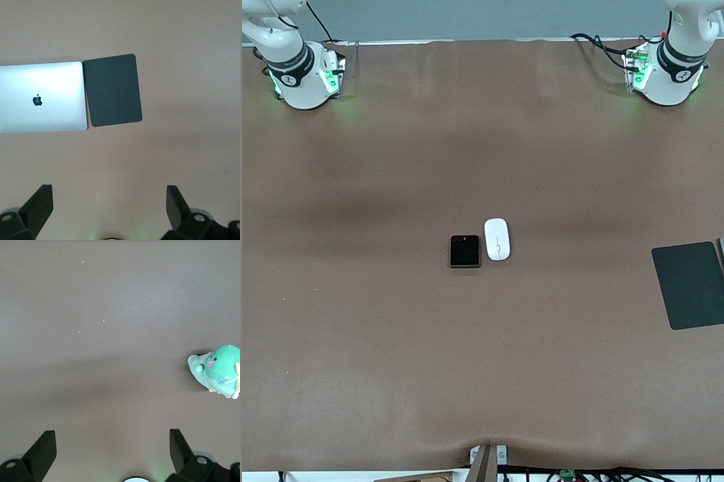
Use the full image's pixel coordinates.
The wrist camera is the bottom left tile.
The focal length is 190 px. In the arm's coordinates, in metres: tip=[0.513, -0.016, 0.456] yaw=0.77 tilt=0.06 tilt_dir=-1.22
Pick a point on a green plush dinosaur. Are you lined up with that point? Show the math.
Green plush dinosaur: at (222, 371)
Where the gripper would land: (124, 356)
Gap right in the image ≈ 0.233 m
Gap up in the image ≈ -0.013 m
Image right, in the arm's axes = (cos(yaw), sin(yaw)) = (cos(0.77), sin(0.77)) = (0.718, 0.696)
Image up, in the arm's axes = (-sin(yaw), cos(yaw)) = (-0.696, 0.718)
Move = gap right × image right + gap up × image up = 0.233 × (0.718, 0.696) + (-0.013) × (-0.696, 0.718) = (0.176, 0.153) m
New position = tip + move = (0.513, -0.016) + (0.176, 0.153) = (0.689, 0.137) m
Distance to move = √(0.176² + 0.153²) = 0.233 m
Lined up (within 0.02 m)? 0.233 ≥ 0.02, so no
